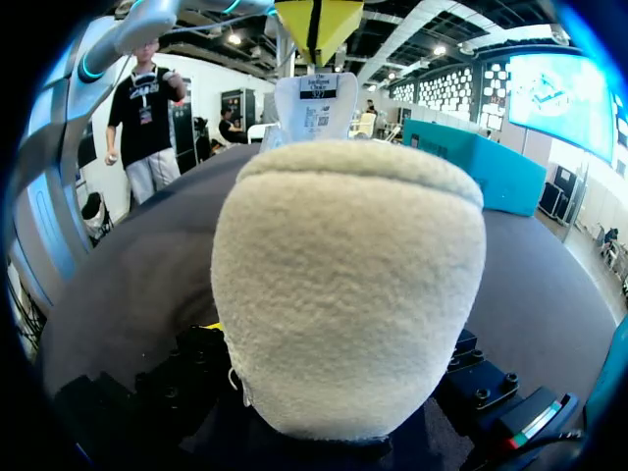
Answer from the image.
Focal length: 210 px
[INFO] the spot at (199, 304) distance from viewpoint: 14 cm
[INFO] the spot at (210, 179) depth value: 39 cm
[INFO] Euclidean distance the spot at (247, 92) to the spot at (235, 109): 48 cm
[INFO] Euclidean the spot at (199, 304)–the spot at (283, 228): 15 cm
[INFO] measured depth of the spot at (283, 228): 4 cm
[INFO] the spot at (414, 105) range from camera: 489 cm
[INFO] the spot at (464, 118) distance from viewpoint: 443 cm
